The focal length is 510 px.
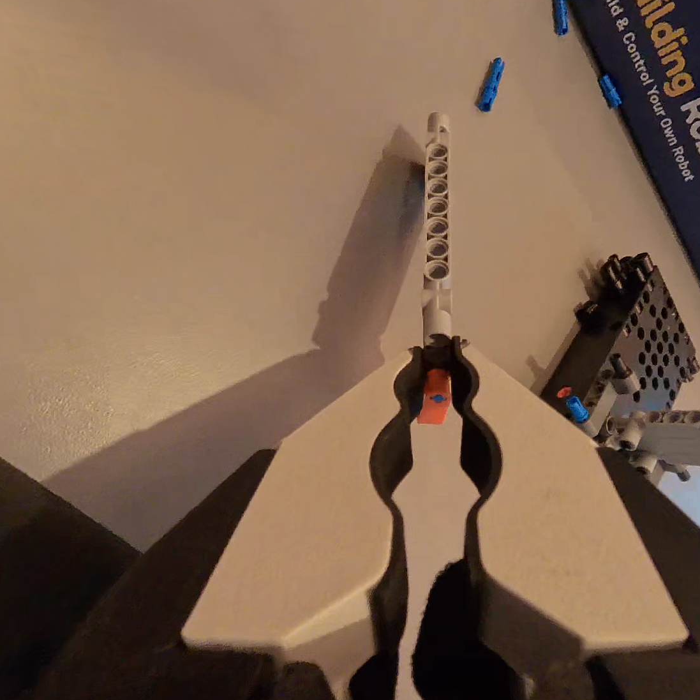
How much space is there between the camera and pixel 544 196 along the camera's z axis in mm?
226

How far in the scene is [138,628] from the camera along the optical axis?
0.066 meters

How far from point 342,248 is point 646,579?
13.3cm

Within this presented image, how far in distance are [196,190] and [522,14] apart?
172mm

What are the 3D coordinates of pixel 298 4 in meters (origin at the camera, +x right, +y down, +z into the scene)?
(-0.012, -0.103, 0.174)

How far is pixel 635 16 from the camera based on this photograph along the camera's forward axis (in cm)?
22.8

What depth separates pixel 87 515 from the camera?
130mm

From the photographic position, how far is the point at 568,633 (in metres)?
0.057

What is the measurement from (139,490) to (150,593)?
2.72 inches

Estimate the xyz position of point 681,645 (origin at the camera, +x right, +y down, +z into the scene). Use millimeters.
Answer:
(41, 36, 53)

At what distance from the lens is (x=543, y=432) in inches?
3.62

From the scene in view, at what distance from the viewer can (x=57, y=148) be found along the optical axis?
0.138 metres

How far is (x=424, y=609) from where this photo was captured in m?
0.173

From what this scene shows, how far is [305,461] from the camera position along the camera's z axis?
3.62 inches

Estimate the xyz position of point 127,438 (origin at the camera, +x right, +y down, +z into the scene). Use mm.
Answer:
(-52, 23, 136)
